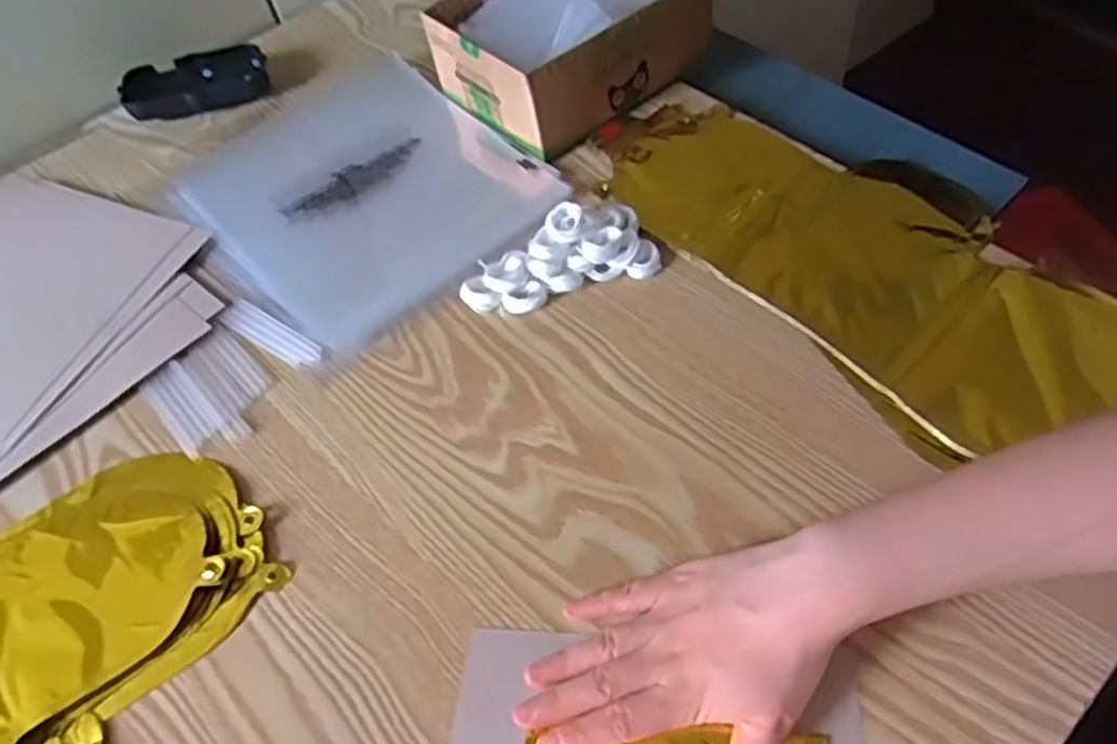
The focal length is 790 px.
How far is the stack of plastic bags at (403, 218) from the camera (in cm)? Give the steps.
Endpoints: (246, 286), (479, 121)
Physical size ≈ 20.3 cm
Size in the image = √((479 - 246)² + (286 - 121)²) = 286 px
Distance = focal length · physical size / size in the image = 790 · 20.3 / 286 = 56.1 cm
